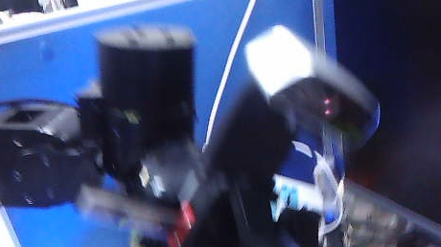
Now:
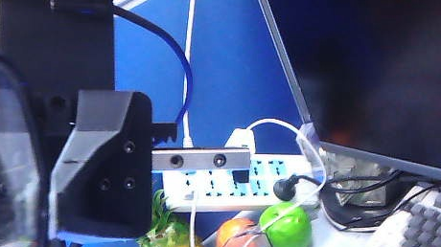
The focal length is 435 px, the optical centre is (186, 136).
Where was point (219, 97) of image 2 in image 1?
hidden
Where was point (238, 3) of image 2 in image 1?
[294, 20]
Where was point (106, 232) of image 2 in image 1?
moved
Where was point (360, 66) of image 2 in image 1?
[414, 116]
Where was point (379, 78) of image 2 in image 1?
[430, 132]
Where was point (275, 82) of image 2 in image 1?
hidden
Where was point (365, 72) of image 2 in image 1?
[417, 123]
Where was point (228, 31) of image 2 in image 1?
hidden
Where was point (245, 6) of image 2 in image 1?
[301, 25]
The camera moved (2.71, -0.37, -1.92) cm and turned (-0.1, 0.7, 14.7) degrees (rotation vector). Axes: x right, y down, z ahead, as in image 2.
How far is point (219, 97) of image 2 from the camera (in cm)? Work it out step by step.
Match in image 1: hidden, so can't triangulate
Depth by eye ≈ 78.4 cm
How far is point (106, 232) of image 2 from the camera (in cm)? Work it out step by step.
Match in image 1: it moved, so can't triangulate
Depth by eye ≈ 15.9 cm
